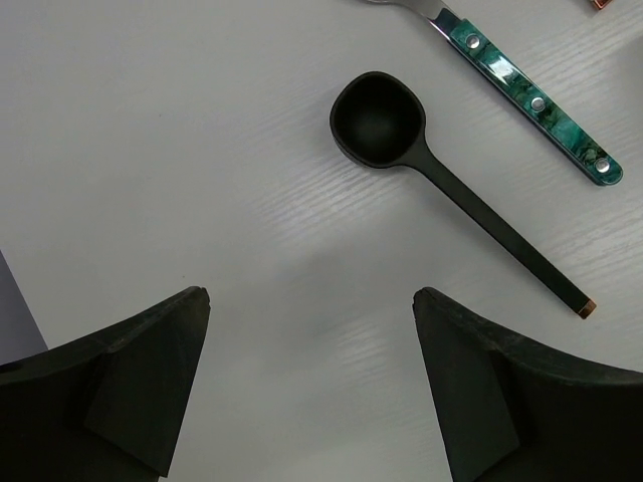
Prompt: right or left: where does the black spoon at x=378, y=117 have to go to get to the teal-handled knife at x=599, y=166?
Response: right

Prompt: Will moving the gripper forward by 2in undershoot the black spoon at x=378, y=117 at the fingertips? True or false?
Response: true

